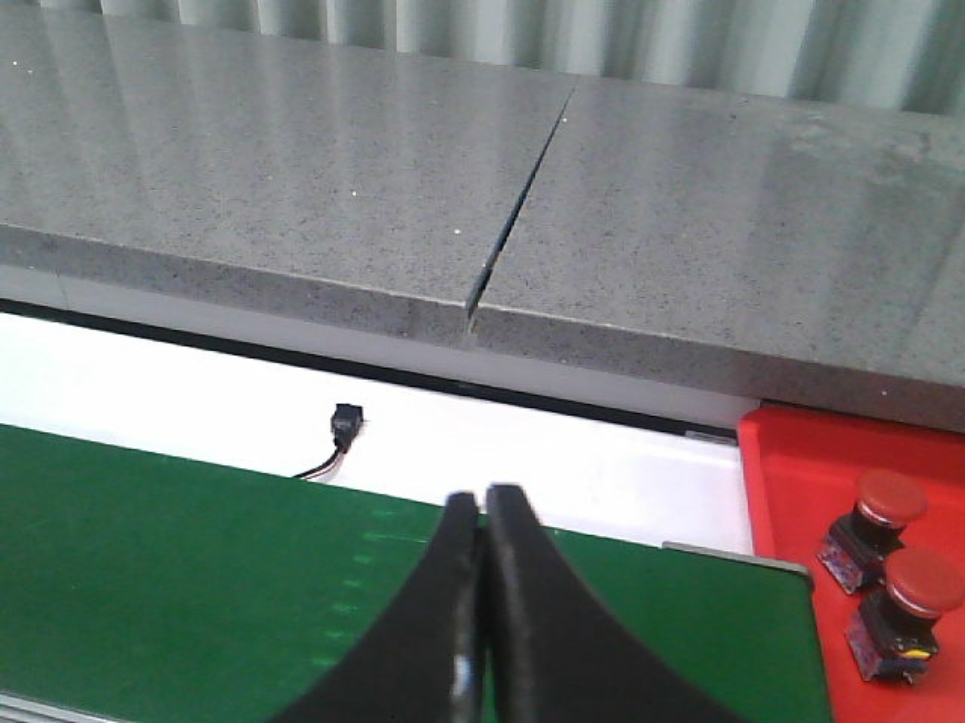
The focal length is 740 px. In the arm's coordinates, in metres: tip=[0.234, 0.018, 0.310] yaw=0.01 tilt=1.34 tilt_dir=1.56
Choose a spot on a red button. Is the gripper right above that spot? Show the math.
Red button: at (926, 586)
Going straight down, the gripper lands: below the image
Offset right in the image ≈ 0.239 m
Offset up in the image ≈ 0.167 m
Image right, in the arm's axes = (cos(yaw), sin(yaw)) = (cos(0.01), sin(0.01)) = (1.000, 0.010)
Image up, in the arm's axes = (-sin(yaw), cos(yaw)) = (-0.010, 1.000)
Move = offset right × image right + offset up × image up = 0.239 × (1.000, 0.010) + 0.167 × (-0.010, 1.000) = (0.237, 0.169) m
Goal = tip + move = (0.234, 0.018) + (0.237, 0.169) = (0.471, 0.187) m
Distance to move = √(0.237² + 0.169²) = 0.291 m
Lined up (within 0.02 m)? 0.291 ≥ 0.02, so no
